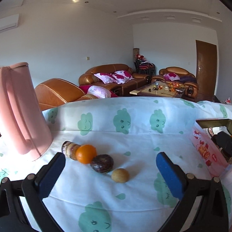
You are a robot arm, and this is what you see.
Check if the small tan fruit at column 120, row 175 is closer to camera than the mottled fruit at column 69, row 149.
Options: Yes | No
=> Yes
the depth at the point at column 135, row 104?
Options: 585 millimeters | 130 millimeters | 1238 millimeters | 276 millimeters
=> 276 millimeters
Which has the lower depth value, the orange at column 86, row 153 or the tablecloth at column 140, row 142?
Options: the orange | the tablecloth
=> the orange
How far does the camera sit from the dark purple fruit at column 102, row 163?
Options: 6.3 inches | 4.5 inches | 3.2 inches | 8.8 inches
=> 6.3 inches
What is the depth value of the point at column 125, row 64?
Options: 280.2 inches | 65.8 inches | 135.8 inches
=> 135.8 inches
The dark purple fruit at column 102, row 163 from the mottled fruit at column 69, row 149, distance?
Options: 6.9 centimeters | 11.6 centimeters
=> 6.9 centimeters
